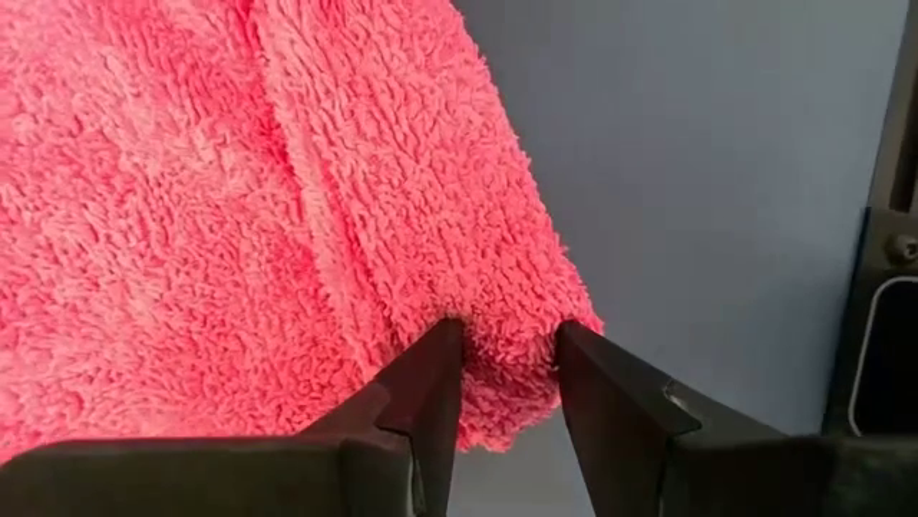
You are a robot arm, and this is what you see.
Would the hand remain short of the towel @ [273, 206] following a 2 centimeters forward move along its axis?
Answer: No
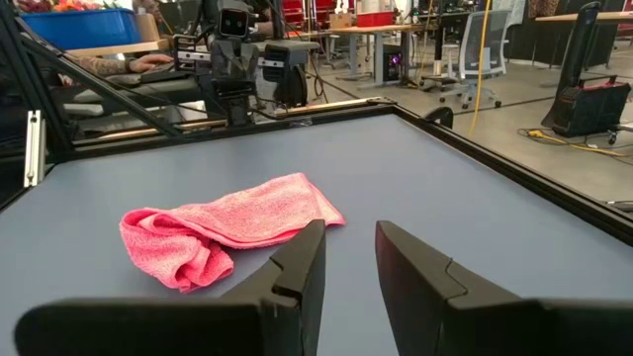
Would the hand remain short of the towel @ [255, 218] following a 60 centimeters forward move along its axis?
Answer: No
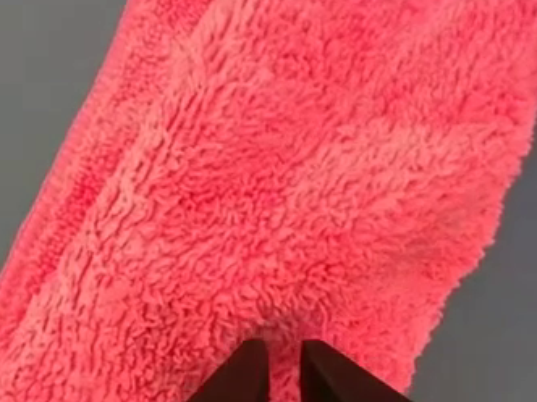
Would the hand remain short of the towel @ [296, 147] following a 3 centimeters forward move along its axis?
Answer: No
